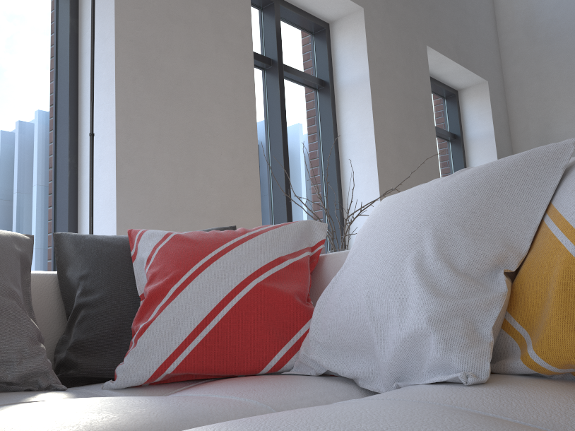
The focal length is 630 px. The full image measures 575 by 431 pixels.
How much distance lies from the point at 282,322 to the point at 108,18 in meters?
2.35

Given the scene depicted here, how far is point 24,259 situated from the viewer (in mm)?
1518

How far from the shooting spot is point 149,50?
3238 millimetres

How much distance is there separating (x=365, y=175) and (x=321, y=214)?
46 cm

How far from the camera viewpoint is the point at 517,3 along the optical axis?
277 inches

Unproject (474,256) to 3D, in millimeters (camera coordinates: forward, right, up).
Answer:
(1025, 302, -66)

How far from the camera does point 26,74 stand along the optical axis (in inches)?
126

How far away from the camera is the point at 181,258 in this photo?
56.7 inches

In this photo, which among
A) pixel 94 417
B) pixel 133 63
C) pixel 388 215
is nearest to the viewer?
pixel 94 417

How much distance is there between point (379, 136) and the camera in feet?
15.9

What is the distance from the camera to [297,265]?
4.87ft

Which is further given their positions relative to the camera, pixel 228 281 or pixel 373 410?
pixel 228 281

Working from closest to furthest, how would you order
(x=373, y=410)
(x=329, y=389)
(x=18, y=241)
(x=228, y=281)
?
1. (x=373, y=410)
2. (x=329, y=389)
3. (x=228, y=281)
4. (x=18, y=241)

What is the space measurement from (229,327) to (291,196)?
3348 mm

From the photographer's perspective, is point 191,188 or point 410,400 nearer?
point 410,400

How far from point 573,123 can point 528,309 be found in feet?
20.4

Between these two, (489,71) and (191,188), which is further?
(489,71)

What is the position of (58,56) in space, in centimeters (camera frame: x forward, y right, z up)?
(333, -123, 85)

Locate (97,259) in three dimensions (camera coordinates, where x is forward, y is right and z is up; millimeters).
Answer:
(1628, -500, -116)

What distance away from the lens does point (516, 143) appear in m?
6.89

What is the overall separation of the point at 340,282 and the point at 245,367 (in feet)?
0.91

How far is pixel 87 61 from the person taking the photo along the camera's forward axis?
324 cm

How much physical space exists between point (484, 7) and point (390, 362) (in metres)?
6.76
